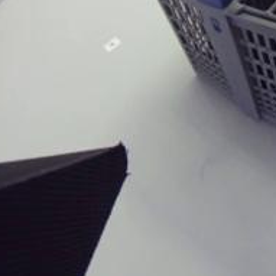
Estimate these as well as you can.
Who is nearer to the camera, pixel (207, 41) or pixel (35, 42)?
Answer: Pixel (207, 41) is closer.
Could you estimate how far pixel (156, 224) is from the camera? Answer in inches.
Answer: Close to 9.6 inches.
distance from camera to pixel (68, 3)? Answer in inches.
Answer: About 17.9 inches.
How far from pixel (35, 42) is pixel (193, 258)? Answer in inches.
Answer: The distance is about 14.1 inches.
